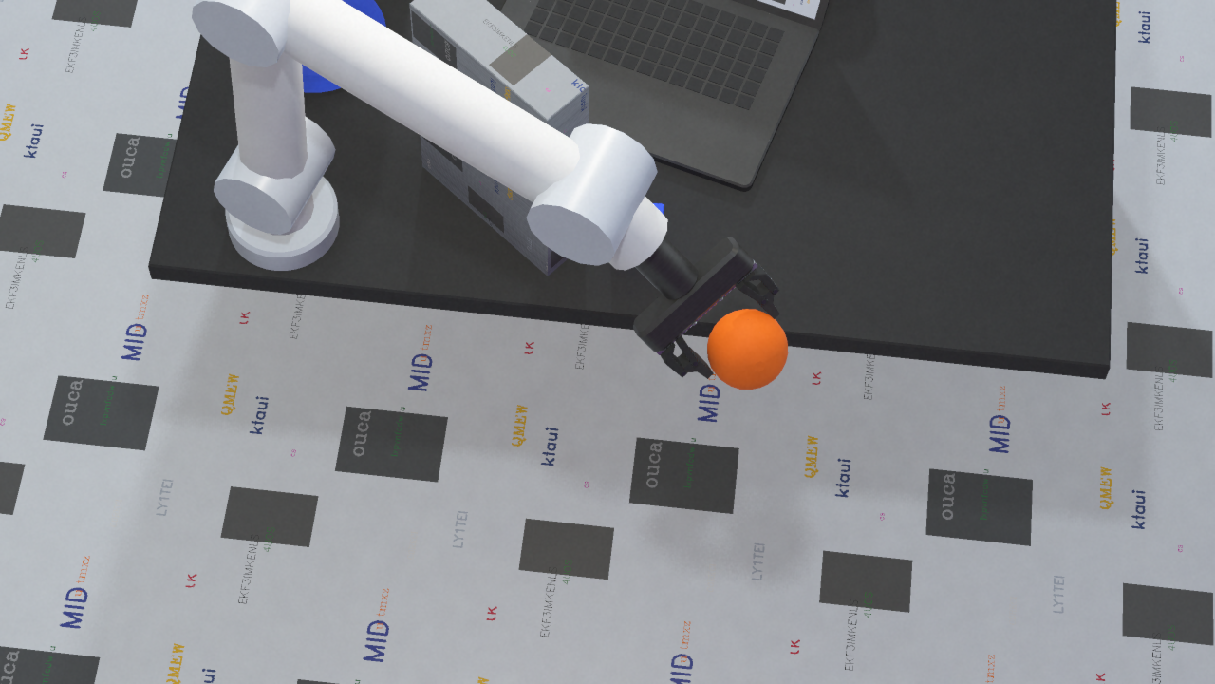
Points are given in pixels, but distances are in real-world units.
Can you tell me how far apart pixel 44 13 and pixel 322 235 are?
1239 millimetres

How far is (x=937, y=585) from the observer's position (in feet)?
10.916

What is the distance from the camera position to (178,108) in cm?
365.6

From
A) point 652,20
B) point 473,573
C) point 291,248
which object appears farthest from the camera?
point 473,573

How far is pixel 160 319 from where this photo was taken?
137.50 inches

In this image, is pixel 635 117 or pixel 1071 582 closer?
pixel 635 117

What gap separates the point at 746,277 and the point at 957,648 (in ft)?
3.270

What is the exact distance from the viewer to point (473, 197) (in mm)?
2695

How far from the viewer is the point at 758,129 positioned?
276.3cm

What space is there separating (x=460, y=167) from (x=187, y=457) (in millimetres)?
894

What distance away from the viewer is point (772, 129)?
2763 millimetres

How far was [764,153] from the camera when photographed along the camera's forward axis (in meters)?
2.750

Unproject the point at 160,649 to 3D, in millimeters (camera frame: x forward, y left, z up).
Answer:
(3265, 564, -388)

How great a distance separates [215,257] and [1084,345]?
2.959ft

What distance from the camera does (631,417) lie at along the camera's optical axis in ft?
11.270

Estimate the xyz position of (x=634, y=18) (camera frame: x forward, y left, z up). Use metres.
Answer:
(2.828, -0.030, 0.353)

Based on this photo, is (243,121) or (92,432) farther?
(92,432)
